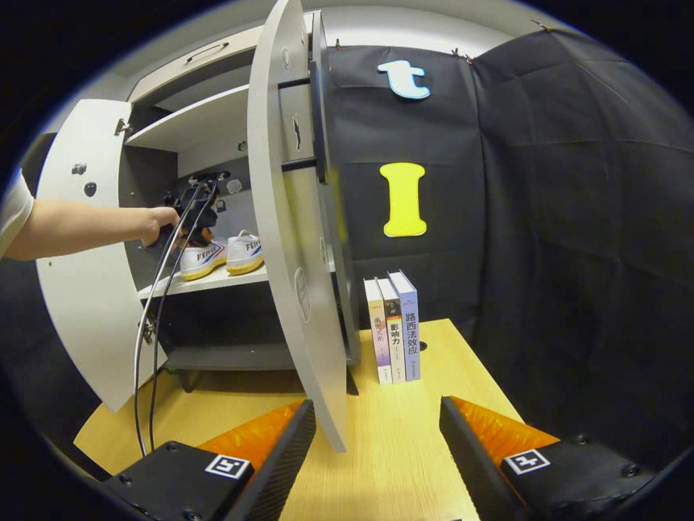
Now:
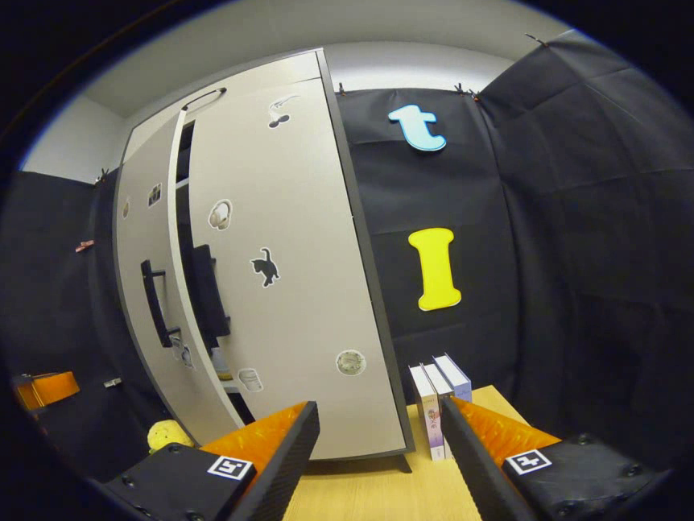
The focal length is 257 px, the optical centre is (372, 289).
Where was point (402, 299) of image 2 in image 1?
[367, 224]
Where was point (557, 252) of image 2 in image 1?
[525, 199]
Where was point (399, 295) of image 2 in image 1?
[365, 219]
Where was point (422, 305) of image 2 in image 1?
[387, 231]
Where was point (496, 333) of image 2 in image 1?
[458, 270]
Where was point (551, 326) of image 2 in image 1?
[513, 270]
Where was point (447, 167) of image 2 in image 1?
[428, 113]
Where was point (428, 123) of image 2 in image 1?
[416, 76]
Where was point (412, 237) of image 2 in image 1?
[384, 169]
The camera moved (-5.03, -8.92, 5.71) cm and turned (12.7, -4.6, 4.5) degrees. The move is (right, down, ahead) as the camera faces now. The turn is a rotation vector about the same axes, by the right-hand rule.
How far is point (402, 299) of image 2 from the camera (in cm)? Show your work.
Same point in image 1: (367, 224)
Lens distortion: too large to triangulate
Estimated depth ≈ 79.5 cm
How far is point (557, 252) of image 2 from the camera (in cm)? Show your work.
Same point in image 1: (525, 199)
Lens distortion: too large to triangulate
Estimated depth ≈ 66.7 cm
